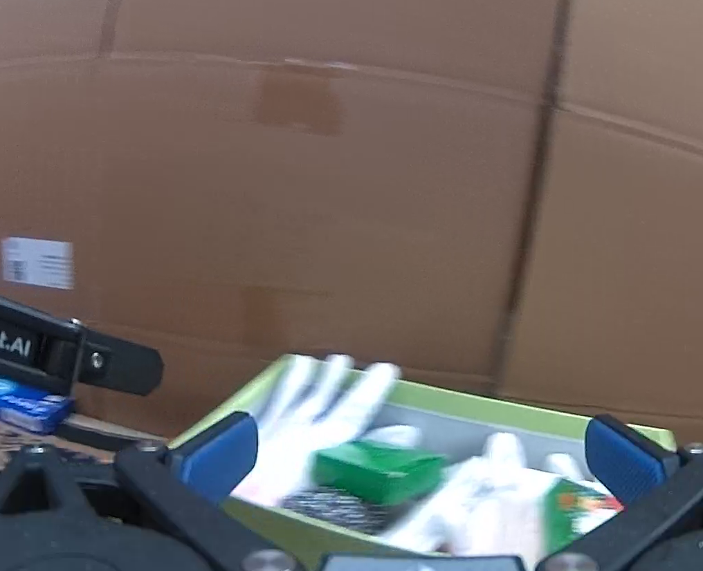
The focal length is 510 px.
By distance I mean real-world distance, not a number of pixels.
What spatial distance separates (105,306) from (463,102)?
11.56 inches

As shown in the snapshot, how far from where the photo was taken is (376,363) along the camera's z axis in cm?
35.9

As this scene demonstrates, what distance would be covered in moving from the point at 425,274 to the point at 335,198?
7.8cm

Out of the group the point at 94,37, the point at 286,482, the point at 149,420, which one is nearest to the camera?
the point at 286,482

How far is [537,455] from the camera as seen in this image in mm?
299

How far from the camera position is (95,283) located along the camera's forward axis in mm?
356

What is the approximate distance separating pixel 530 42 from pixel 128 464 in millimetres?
324

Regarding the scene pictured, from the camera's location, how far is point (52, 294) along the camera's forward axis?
362 mm

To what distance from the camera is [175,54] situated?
12.26 inches

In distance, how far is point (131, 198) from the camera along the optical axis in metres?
0.34

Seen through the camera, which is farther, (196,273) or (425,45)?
(196,273)

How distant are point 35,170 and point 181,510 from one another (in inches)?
14.53

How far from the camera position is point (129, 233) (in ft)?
1.13

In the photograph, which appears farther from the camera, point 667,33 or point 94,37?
point 94,37

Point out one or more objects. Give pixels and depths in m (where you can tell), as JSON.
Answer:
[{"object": "printed green packet", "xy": [580, 503]}, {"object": "lime-green open box", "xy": [465, 402]}, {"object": "plain green packet", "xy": [380, 469]}, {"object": "blue packet", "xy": [16, 403]}, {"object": "steel scourer", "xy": [328, 503], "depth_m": 0.263}]

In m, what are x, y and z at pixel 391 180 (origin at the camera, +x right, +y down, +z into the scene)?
(0.025, -0.067, 0.326)

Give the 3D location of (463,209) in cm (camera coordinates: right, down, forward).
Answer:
(7.2, -5.0, 32.8)

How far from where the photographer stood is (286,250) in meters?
0.34
